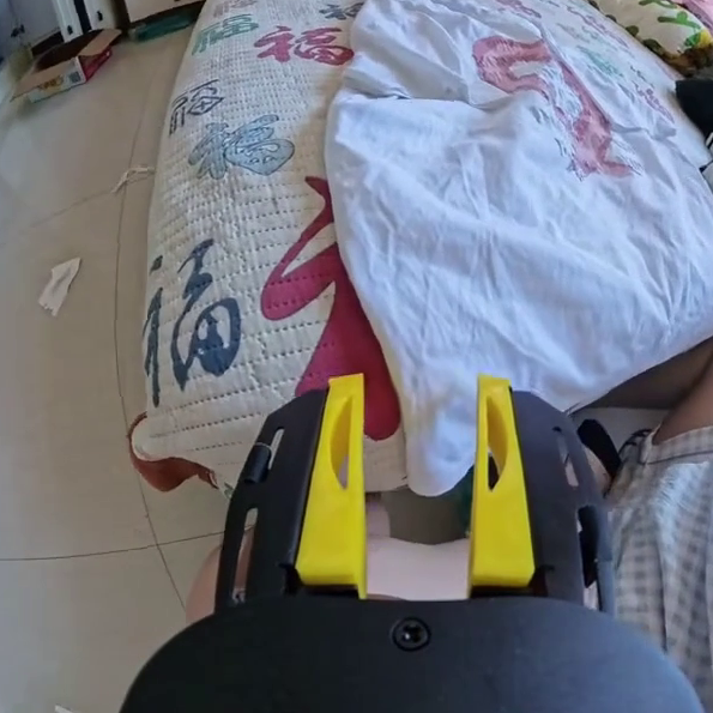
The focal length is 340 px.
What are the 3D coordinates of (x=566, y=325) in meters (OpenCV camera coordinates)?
(0.152, -0.024, 0.214)

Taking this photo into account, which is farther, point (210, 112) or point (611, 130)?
point (611, 130)

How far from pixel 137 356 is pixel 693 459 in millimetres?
969

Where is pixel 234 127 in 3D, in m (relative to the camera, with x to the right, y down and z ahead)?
(-0.104, -0.178, 0.226)

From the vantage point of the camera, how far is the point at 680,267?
25.1cm

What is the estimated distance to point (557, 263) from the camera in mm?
222

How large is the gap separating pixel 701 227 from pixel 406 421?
499mm

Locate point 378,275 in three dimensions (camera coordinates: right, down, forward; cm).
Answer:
(1.1, -4.6, 18.8)

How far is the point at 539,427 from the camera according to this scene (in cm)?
8.5

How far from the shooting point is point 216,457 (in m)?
0.18

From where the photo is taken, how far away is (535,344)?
0.675ft

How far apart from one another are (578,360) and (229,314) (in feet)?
0.79

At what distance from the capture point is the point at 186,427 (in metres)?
0.18

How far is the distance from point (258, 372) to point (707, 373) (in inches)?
23.56

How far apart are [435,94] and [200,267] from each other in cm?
26.9

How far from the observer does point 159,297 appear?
20.1 cm

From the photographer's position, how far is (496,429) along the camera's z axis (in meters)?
0.09

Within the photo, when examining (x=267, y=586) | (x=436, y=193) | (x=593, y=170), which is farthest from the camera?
(x=593, y=170)

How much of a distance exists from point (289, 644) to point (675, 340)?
434 mm

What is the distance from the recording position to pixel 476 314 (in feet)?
0.65

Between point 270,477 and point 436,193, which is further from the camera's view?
point 436,193

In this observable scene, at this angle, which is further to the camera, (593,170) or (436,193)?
(593,170)

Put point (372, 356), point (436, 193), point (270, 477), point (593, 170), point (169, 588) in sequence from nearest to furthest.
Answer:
point (270, 477), point (372, 356), point (436, 193), point (593, 170), point (169, 588)
